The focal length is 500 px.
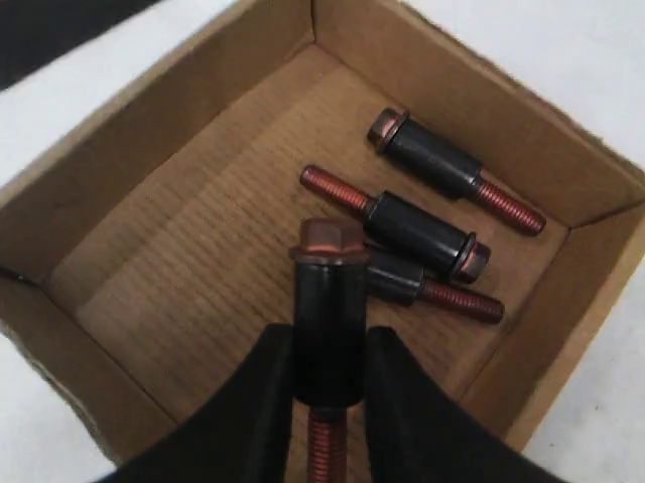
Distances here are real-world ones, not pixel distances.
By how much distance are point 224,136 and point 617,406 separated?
0.174 meters

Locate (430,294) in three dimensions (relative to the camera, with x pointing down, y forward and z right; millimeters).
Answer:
(25, 169, 37)

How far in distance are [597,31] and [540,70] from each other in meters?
0.038

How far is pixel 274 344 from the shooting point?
10.2cm

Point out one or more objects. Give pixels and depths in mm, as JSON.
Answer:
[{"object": "box", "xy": [182, 262], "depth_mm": 181}]

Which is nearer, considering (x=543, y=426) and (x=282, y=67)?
(x=543, y=426)

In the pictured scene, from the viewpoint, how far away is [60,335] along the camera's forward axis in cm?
15.6

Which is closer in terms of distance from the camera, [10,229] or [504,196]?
[10,229]

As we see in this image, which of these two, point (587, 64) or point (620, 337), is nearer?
point (620, 337)

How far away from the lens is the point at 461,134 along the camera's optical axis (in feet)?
0.632

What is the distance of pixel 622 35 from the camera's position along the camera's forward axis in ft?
0.753

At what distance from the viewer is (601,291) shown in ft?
0.483

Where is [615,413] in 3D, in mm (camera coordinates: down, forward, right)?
(67, 174, 101)

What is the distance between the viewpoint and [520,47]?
0.731 ft

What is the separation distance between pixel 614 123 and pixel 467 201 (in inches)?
3.04

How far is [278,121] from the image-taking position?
20.3 cm

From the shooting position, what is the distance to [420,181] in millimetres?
197
